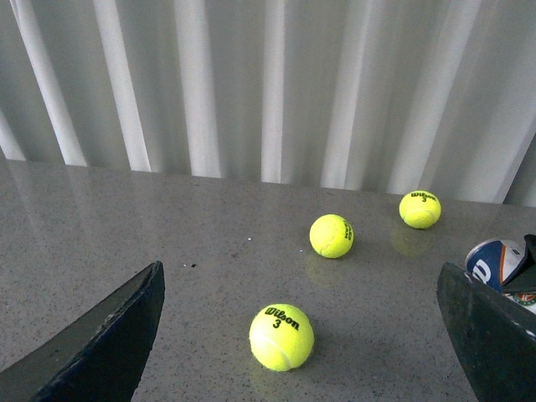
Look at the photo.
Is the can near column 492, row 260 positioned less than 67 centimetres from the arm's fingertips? Yes
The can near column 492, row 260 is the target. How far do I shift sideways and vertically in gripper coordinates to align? Right 25.9 centimetres, down 18.4 centimetres
